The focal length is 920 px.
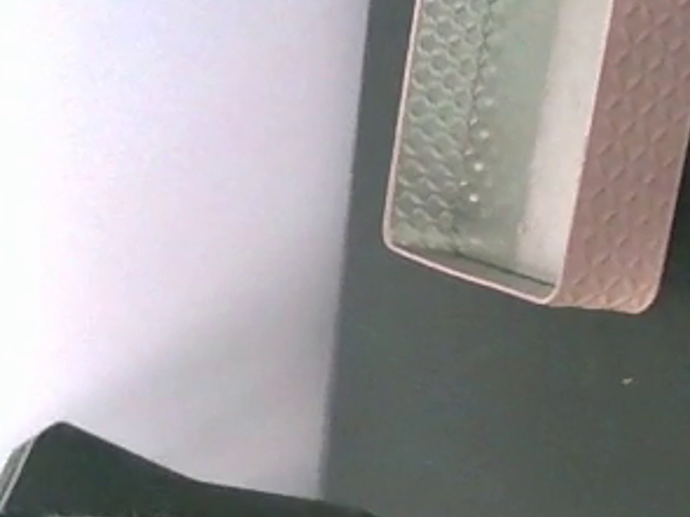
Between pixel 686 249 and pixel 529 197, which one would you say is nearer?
pixel 686 249

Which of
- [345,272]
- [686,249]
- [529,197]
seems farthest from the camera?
[345,272]

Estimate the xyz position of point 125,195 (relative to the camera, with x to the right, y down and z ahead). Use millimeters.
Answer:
(-164, -46, 706)

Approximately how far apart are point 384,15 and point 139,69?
0.612 feet

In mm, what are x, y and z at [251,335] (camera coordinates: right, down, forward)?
(-76, 64, 753)

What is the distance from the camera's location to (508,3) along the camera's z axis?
1.671 ft

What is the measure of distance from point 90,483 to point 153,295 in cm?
57.8

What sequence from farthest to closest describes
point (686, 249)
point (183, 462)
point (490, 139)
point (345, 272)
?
point (183, 462) > point (345, 272) > point (490, 139) > point (686, 249)

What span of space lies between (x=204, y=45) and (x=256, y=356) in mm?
246

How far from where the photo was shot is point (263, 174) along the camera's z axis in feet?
2.446

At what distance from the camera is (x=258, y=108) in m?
0.740

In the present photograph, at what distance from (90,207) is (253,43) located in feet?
0.586

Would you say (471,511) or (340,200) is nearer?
(471,511)

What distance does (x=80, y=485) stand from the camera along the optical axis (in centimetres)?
15.3

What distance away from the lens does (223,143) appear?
0.731 m

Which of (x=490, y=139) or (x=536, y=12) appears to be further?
(x=490, y=139)

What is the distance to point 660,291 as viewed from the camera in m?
0.380

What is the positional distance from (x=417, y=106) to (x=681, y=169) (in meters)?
0.178

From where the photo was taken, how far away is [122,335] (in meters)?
0.714

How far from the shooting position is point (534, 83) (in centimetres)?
48.1

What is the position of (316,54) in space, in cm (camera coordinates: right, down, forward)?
(-2.1, -16.1, 75.4)

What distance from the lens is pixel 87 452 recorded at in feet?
0.520

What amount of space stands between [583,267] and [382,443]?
28.6cm
